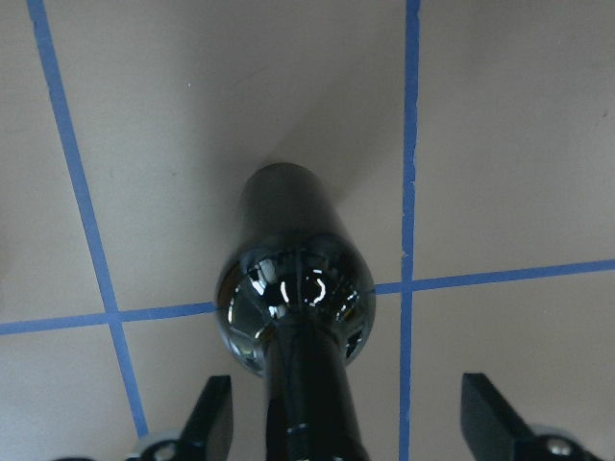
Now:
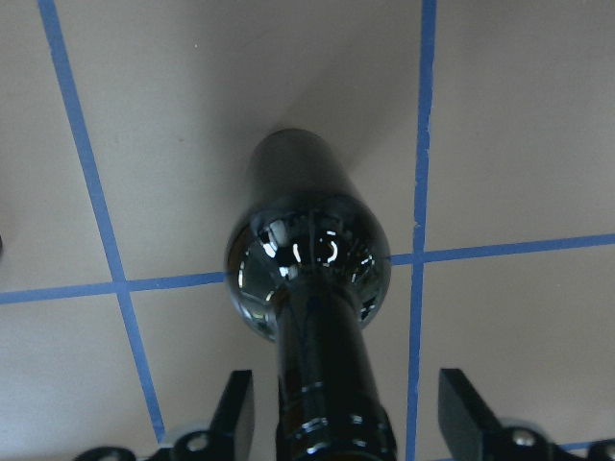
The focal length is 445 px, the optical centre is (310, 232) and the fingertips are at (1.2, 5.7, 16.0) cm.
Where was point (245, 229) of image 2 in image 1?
[235, 266]
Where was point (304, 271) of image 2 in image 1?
[291, 310]
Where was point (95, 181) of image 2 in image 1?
[90, 213]
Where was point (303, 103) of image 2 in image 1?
[293, 138]
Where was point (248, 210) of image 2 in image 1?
[238, 249]
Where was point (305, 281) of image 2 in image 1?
[292, 321]
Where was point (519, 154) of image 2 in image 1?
[501, 185]
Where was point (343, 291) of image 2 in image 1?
[328, 330]
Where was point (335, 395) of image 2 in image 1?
[315, 436]
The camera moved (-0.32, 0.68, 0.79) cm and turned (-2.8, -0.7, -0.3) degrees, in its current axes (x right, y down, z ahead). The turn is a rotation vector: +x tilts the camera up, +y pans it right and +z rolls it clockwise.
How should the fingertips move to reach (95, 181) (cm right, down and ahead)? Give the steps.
Same point in image 1: (90, 213)
Lens distortion: small
Corrected for the turn = (90, 213) rotated by (2.8, 0.7, 0.3) degrees = (96, 190)
Parallax in y = 190 − 181 = 9 px, too small to triangulate
Depth by eye ≈ 32.0 cm
Right of the camera = (x − centre x) × depth ÷ focal length = (95 − 310) × 32.0 ÷ 445 = -15.5 cm
Down from the camera = (y − centre y) × depth ÷ focal length = (181 − 232) × 32.0 ÷ 445 = -3.7 cm
Offset = (right, down, depth) − fingertips = (-15.5, -3.7, 32.0) − (1.2, 5.7, 16.0) = (-16.7, -9.4, 16.0) cm
Between the fingers? no
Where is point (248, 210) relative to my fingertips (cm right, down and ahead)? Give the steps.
Same point in image 1: (238, 249)
Lens distortion: small
Corrected for the turn = (238, 249) rotated by (2.8, 0.7, 0.3) degrees = (244, 227)
Parallax in y = 227 − 210 = 17 px
Pixels from centre = 227 − 232 = -5 px
Depth = (focal length × move down − pixels from centre × move ahead) ÷ parallax = (445 × 0.68 − (-5) × 0.79) ÷ 17 = (302.6 − (-3.95)) ÷ 17 = 306.55 ÷ 17 = 18.0 cm
Right of the camera = (x − centre x) × depth ÷ focal length = (248 − 310) × 18.0 ÷ 445 = -2.5 cm
Down from the camera = (y − centre y) × depth ÷ focal length = (210 − 232) × 18.0 ÷ 445 = -0.9 cm
Offset = (right, down, depth) − fingertips = (-2.5, -0.9, 18.0) − (1.2, 5.7, 16.0) = (-3.7, -6.6, 2.0) cm
Between the fingers? no
